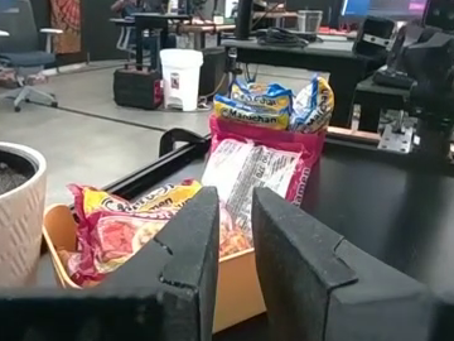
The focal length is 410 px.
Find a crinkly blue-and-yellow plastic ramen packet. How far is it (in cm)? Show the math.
Location: (255, 115)
Edges: (214, 106), (288, 120)
Size in pixels = √((288 - 214)² + (120 - 106)²) = 75 px
Physical size ≈ 12.3 cm
Distance from the camera = focal length · physical size / size in pixels = 410 · 12.3 / 75 = 67.2 cm
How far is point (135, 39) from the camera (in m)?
4.619
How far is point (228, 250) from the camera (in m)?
0.329
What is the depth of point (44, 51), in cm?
460.8
